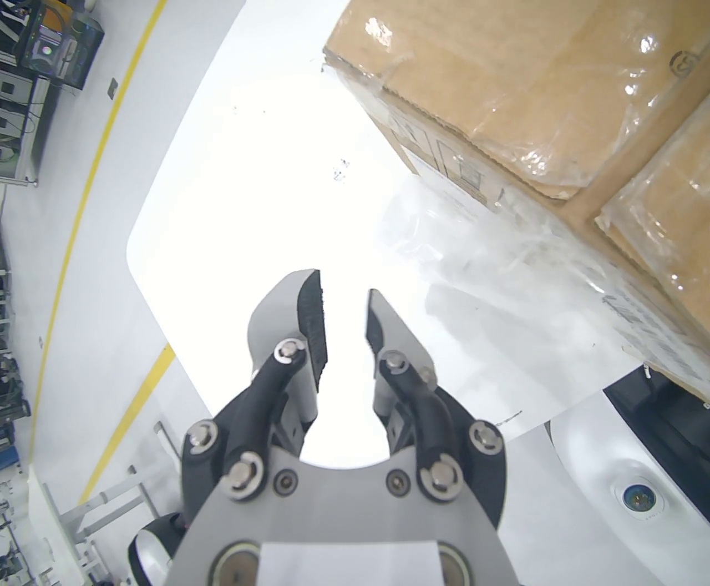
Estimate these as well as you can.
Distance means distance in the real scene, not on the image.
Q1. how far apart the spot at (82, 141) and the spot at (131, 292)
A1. About 50.1 inches

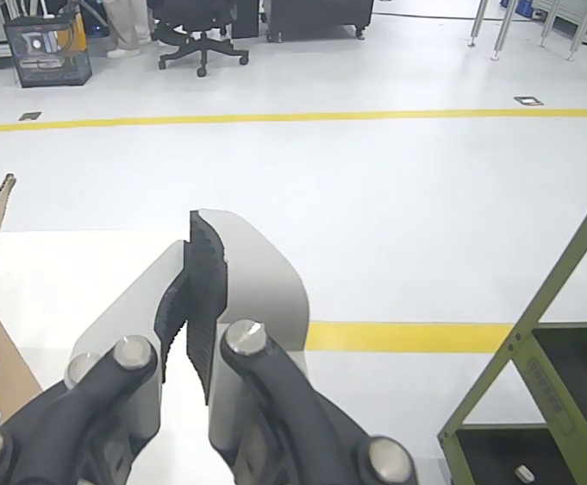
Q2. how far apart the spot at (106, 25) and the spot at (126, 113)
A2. About 51.4 inches

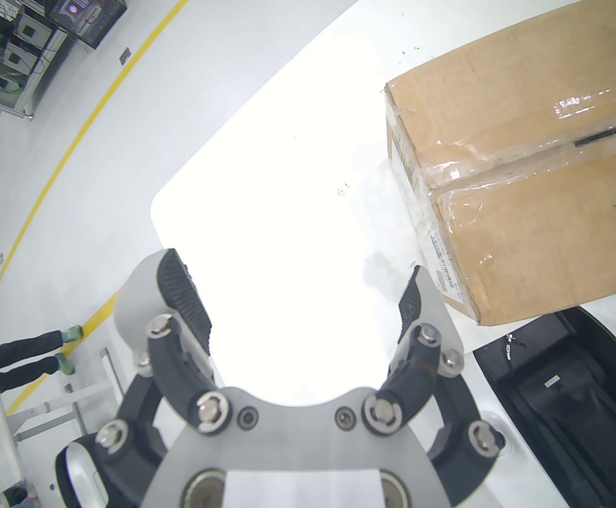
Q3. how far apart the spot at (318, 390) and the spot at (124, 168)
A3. About 74.1 inches

